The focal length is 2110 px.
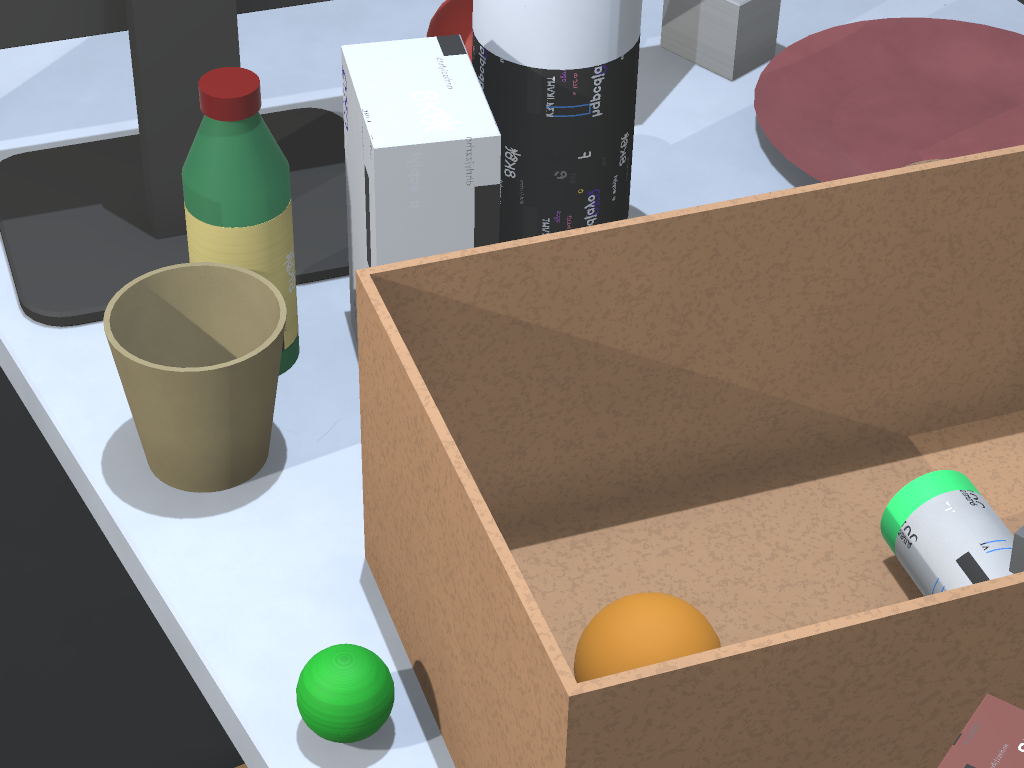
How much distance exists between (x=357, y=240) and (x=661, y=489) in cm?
20.2

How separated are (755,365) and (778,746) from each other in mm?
282

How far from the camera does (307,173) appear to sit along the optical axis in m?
1.253

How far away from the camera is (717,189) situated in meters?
1.267

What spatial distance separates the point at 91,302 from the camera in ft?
3.773

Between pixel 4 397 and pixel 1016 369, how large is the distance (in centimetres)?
89.8

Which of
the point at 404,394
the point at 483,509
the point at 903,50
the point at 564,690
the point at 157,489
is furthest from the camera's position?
the point at 903,50

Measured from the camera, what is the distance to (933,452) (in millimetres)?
1077

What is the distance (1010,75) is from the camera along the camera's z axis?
4.466 feet

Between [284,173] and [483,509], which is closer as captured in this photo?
[483,509]

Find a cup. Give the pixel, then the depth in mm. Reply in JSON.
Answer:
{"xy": [200, 405], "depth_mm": 999}

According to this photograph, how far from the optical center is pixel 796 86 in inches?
52.64

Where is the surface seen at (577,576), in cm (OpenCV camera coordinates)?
(3.1, 9.2, 100.1)

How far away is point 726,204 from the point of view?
3.120ft

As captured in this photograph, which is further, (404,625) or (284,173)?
(284,173)

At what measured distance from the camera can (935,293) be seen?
1.029m

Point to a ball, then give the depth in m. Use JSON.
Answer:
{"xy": [345, 693], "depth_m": 0.894}

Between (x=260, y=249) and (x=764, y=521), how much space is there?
287 mm

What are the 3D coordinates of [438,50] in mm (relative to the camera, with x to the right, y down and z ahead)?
(-36, -166, 1046)
